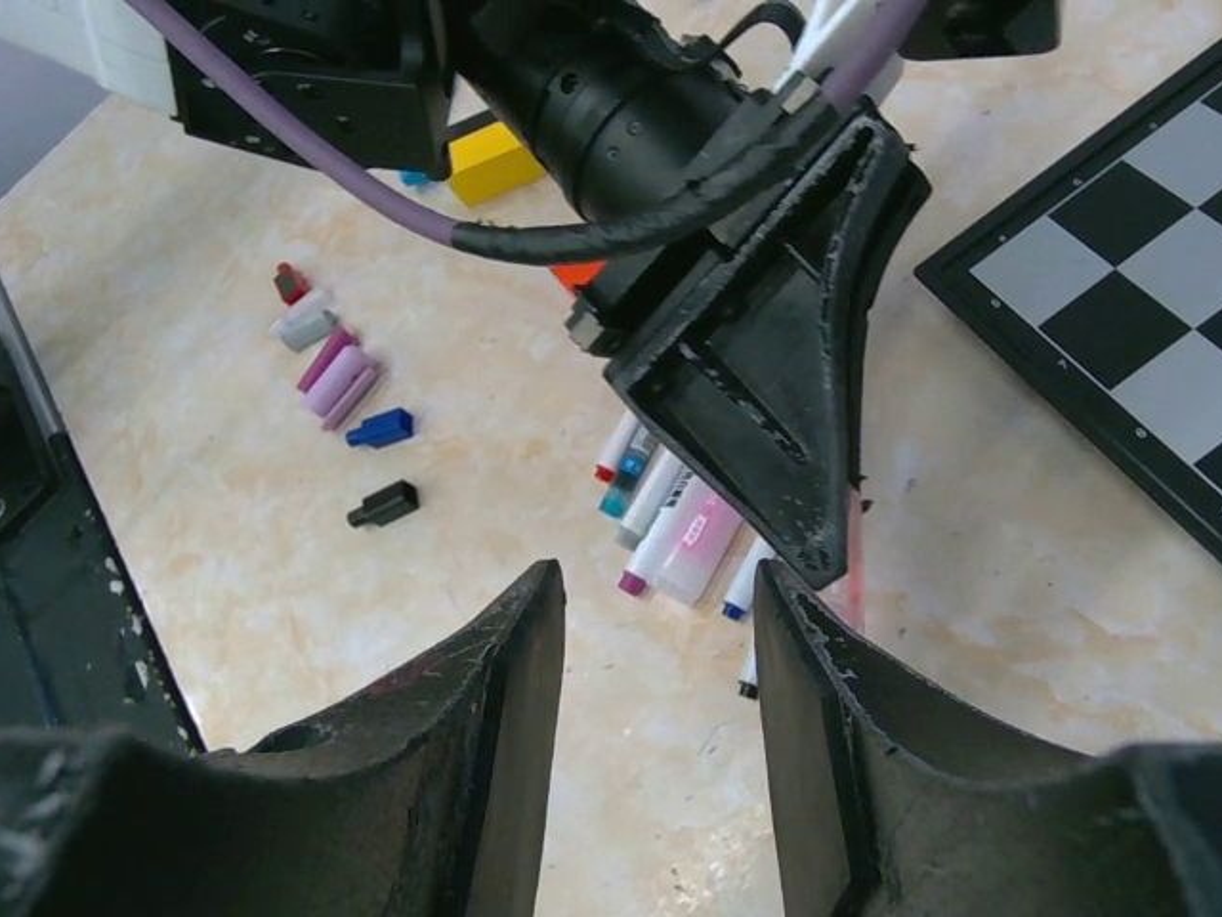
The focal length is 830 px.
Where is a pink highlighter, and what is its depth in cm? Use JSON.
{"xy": [713, 526], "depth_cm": 32.2}
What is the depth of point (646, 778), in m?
0.307
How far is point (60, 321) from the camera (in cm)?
57.1
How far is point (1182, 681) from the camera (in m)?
0.260
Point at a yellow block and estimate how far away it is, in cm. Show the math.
Pixel: (493, 163)
Edges: (477, 130), (503, 194)
Span in the image = √((503 - 477)² + (194 - 130)²) = 69 px
True span ≈ 3.5 cm
Depth = focal length · true span / span in the image = 830 · 3.5 / 69 = 42.1 cm
